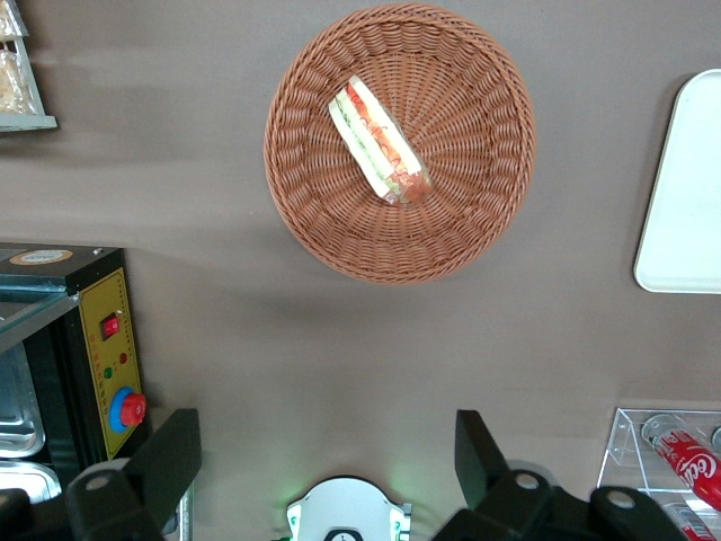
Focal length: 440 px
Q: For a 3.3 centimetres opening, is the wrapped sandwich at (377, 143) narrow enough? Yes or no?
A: No.
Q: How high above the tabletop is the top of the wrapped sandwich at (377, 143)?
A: 13.5 centimetres.
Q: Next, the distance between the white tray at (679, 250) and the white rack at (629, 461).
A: 33.9 centimetres.
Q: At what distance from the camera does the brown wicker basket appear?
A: 49.4 centimetres.
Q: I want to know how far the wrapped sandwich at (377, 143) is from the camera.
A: 42.6 centimetres.
